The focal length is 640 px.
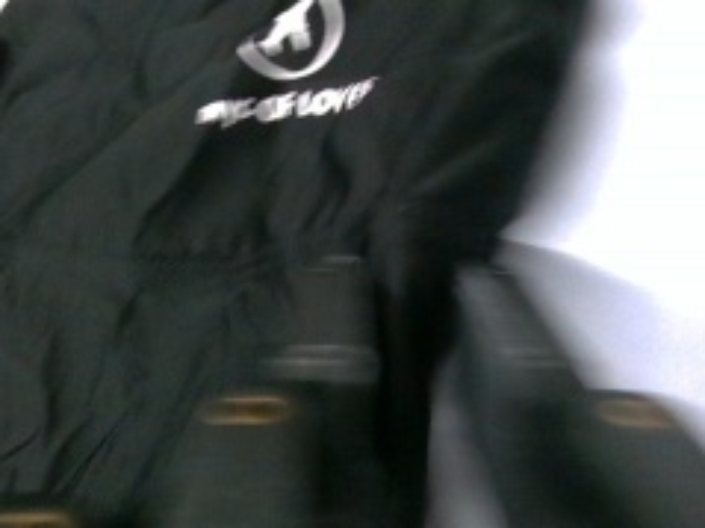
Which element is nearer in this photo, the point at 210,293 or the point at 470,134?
the point at 470,134

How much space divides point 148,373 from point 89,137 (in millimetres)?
106

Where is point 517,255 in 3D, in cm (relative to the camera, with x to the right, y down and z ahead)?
(3.3, -0.2, 13.0)

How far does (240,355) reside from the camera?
0.551ft

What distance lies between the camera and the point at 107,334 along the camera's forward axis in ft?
0.634

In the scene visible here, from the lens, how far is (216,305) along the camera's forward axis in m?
0.179

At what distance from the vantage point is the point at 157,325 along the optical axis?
185 millimetres

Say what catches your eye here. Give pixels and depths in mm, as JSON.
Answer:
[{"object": "white logo", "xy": [293, 30], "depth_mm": 200}]

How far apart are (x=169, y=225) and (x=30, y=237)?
0.072 metres

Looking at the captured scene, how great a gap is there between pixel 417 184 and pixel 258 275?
0.057m

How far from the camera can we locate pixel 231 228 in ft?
0.613

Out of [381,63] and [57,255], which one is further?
[57,255]

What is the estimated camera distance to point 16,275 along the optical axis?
9.04 inches

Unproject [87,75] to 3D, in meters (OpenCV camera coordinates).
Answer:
(-0.106, -0.075, 0.252)

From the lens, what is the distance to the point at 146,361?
0.182m

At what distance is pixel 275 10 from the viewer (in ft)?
0.687

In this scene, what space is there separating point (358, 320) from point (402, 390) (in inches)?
0.92

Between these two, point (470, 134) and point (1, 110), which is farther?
point (1, 110)
